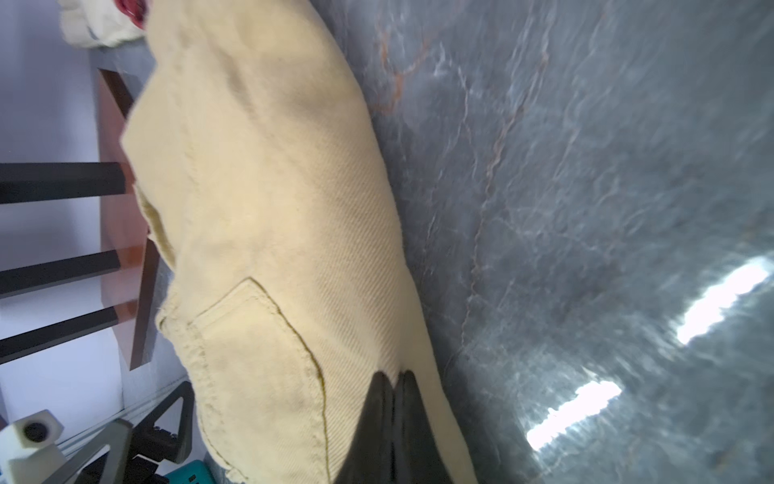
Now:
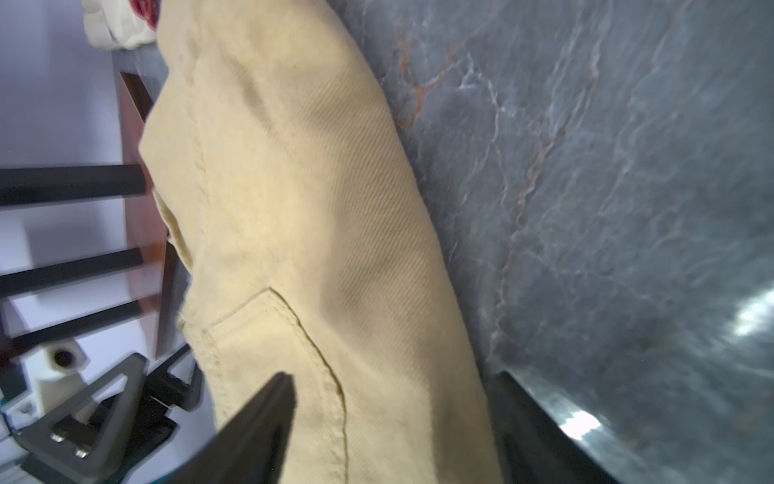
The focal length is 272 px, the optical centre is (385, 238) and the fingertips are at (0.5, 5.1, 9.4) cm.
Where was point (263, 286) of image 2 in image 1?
[244, 275]
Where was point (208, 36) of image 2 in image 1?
[198, 28]
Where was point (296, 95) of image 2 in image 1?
[279, 84]
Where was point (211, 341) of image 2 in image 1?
[196, 332]
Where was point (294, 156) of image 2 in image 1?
[271, 139]
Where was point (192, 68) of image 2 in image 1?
[181, 57]
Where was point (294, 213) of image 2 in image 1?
[273, 199]
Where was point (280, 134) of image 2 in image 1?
[261, 117]
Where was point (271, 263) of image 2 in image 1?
[252, 252]
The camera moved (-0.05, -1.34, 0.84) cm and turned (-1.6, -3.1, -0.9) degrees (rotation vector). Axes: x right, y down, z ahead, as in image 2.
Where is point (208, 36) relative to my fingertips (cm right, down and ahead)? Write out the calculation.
Same point in image 1: (198, 28)
Lens distortion: small, but non-square pixels can throw off triangulation
Depth ≈ 13.1 cm
Right of the camera ≈ -8.6 cm
Down from the camera ≈ -9.1 cm
From the fingertips = (right, down, depth) - fingertips = (-8.6, -9.1, 13.1) - (0.5, 5.1, 9.4) = (-9.1, -14.2, 3.7) cm
Between the fingers? no
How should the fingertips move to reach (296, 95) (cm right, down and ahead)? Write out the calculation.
Same point in image 1: (279, 84)
Lens distortion: small, but non-square pixels can throw off triangulation
Depth ≈ 10.4 cm
Right of the camera ≈ -3.4 cm
Down from the camera ≈ -5.1 cm
From the fingertips = (right, down, depth) - fingertips = (-3.4, -5.1, 10.4) - (0.5, 5.1, 9.4) = (-3.9, -10.2, 1.0) cm
Between the fingers? no
